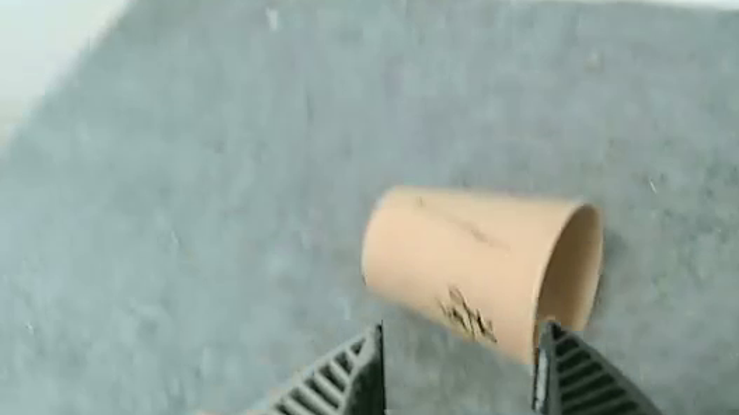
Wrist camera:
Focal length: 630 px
[INFO] estimated depth of the paper cup: 237 millimetres
[INFO] the paper cup est. width: 58 millimetres
[INFO] true length of the paper cup: 102 millimetres
